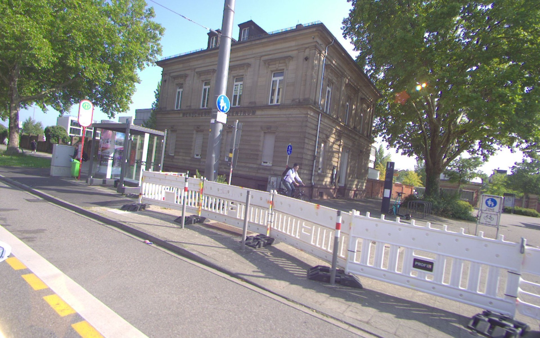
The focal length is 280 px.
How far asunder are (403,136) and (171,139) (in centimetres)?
2531

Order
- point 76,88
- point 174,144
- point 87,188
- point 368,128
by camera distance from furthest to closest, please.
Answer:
point 76,88 > point 368,128 > point 174,144 > point 87,188

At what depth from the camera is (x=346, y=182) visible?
2233 cm

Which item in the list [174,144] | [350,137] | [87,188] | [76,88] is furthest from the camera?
[76,88]

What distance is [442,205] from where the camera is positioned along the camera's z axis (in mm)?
20801

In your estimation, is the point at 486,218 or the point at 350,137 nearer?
the point at 486,218

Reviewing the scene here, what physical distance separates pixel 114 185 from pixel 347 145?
16.1 m

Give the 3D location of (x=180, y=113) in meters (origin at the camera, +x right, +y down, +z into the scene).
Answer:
(-7.66, -5.07, 23.40)

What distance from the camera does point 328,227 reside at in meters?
4.91

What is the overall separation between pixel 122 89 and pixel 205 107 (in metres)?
10.6

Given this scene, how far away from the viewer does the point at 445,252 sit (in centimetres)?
390

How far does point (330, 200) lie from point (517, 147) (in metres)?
18.9

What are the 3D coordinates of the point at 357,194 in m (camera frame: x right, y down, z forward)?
(7.79, 1.56, 24.93)

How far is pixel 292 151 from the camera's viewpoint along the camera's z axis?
16.8 meters

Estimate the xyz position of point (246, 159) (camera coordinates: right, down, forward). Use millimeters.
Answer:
(-1661, -1112, 18969)

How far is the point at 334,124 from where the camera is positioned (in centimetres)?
1954

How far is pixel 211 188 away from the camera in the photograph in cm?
707

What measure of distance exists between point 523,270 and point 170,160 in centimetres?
2367

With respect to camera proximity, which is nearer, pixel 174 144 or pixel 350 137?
pixel 350 137

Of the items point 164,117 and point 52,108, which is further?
point 52,108

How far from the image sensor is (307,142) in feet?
54.7

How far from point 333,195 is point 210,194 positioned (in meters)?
14.7

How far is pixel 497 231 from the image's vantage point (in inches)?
580
